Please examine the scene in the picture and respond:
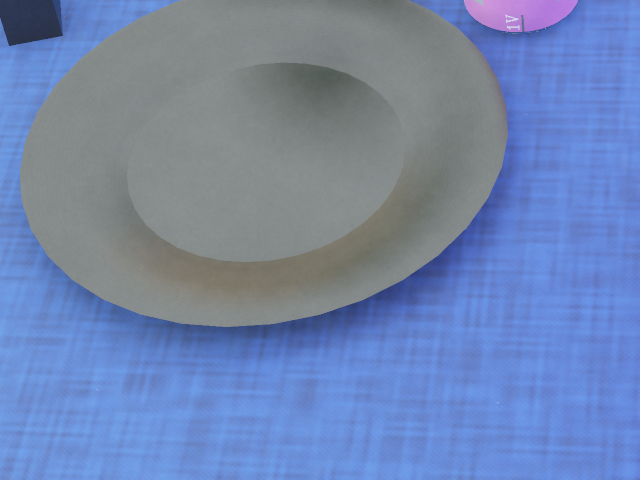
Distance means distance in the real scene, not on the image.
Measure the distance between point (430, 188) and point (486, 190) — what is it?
32 mm

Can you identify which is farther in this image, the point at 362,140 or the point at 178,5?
the point at 178,5

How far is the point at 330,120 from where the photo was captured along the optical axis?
1.084 m

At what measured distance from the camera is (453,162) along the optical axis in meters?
1.038

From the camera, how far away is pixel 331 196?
104.4cm

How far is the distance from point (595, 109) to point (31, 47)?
13.14 inches

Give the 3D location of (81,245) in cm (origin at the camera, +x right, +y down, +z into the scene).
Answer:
(-12.3, 0.3, 102.8)

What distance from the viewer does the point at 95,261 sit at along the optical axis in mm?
1019

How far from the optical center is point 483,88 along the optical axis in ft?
3.501

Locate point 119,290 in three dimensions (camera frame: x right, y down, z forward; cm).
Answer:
(-10.1, 2.5, 100.0)

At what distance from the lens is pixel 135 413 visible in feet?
3.170

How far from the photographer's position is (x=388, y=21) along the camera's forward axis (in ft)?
3.666

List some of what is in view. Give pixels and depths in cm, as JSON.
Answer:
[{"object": "plate", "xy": [263, 156], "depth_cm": 107.1}]

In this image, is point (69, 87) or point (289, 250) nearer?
point (289, 250)

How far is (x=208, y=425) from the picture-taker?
0.955m

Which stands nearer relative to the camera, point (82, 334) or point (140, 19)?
point (82, 334)

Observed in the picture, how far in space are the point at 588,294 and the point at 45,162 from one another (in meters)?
0.303

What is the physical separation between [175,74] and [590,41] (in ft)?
0.765
